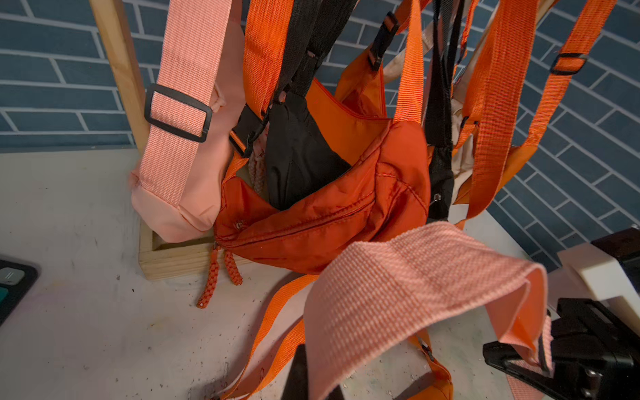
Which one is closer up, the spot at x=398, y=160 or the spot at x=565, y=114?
spot at x=398, y=160
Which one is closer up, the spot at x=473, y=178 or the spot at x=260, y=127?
spot at x=260, y=127
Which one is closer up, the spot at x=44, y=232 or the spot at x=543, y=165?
spot at x=44, y=232
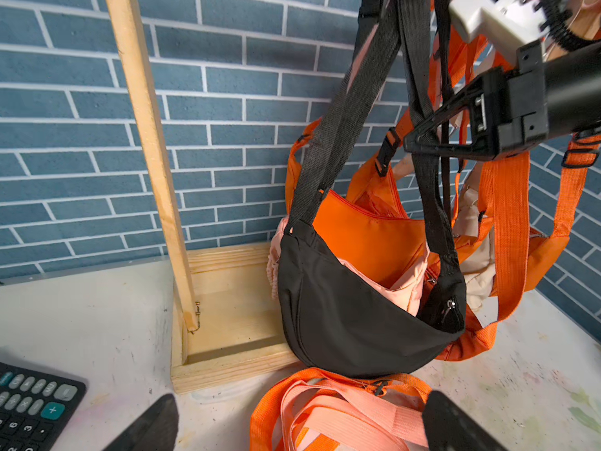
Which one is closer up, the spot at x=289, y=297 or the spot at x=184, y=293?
spot at x=289, y=297
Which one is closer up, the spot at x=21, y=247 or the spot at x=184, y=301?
spot at x=184, y=301
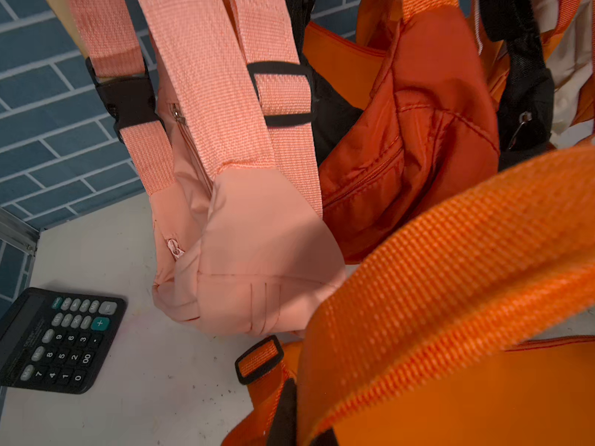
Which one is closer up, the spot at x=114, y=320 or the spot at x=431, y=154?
spot at x=431, y=154
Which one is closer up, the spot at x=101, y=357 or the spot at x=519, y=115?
spot at x=519, y=115
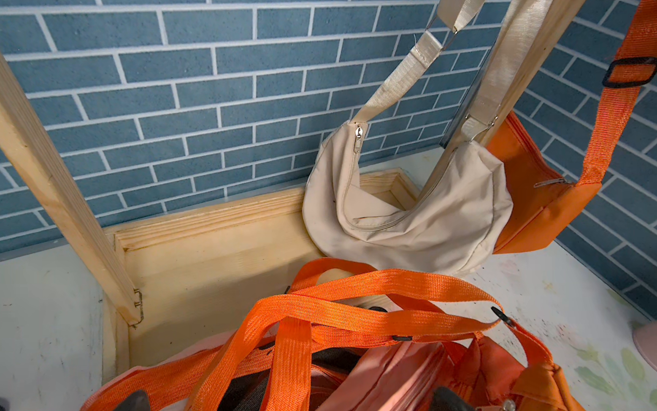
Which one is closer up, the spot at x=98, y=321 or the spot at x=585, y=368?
spot at x=98, y=321
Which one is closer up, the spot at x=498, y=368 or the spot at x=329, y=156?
spot at x=498, y=368
